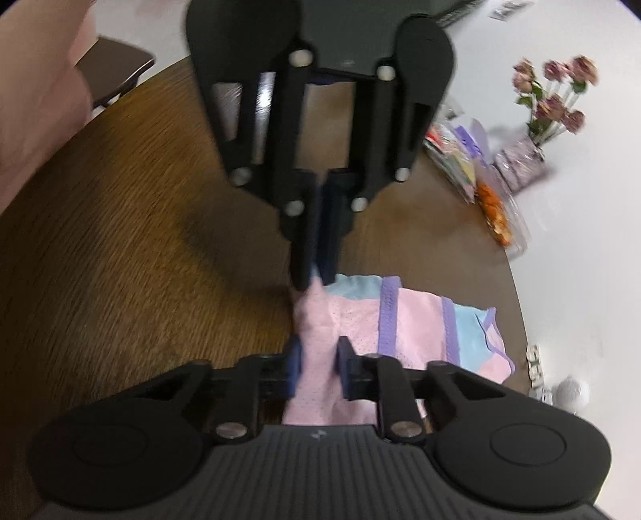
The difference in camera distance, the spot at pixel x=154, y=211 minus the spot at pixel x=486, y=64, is -1.081m.
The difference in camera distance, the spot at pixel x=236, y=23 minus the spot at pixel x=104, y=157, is -0.061m.
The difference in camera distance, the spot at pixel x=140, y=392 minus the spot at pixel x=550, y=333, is -0.463m.
